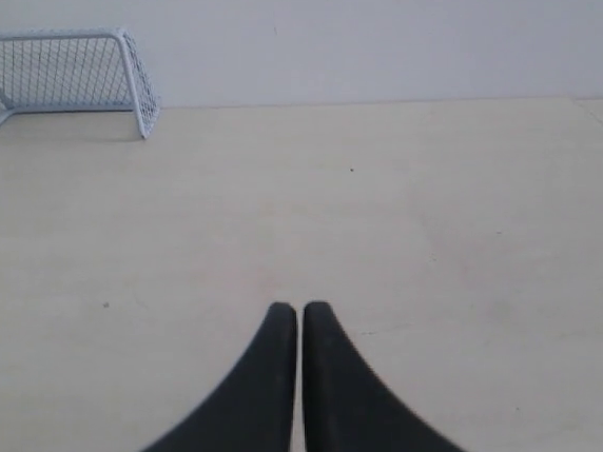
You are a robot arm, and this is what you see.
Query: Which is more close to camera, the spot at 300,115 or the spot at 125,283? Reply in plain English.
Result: That's the spot at 125,283.
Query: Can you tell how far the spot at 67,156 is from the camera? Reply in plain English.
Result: It's about 57 cm away.
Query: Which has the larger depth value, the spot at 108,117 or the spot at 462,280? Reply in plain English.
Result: I think the spot at 108,117.
